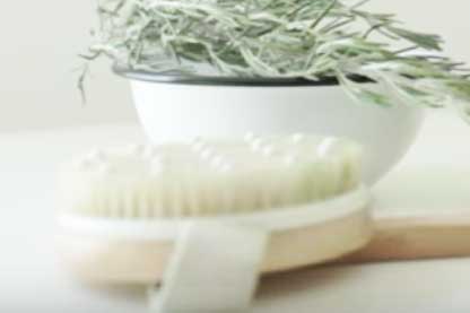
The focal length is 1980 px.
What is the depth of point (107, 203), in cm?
75.3
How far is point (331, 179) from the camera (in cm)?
78.2
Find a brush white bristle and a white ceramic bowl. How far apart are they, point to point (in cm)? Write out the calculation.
Brush white bristle: pixel (209, 177), depth ≈ 76.1 cm
White ceramic bowl: pixel (271, 114), depth ≈ 91.1 cm
Difference in the image plane ≈ 1.9 cm
Depth difference = 91.1 - 76.1 = 15.0 cm
Total distance = √(difference in the image plane² + depth difference²) = √(1.9² + 15.0²) = 15.1 cm
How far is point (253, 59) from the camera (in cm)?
92.0
